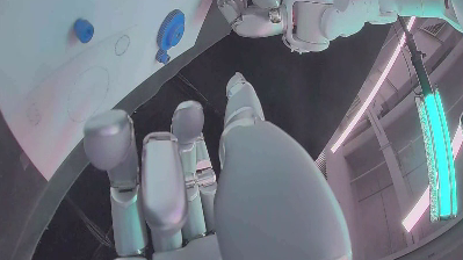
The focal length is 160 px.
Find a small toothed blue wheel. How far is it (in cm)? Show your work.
Position in the image: (172, 29)
Edges: (162, 48), (181, 11)
Apparent span = √((181 − 162)² + (48 − 11)²) = 42 px
Actual span ≈ 5.9 cm
Depth = focal length × actual span / apparent span = 160 × 5.9 / 42 = 22.5 cm
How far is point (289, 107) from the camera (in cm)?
103.8
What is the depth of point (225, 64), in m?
0.911
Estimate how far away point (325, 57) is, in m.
0.808
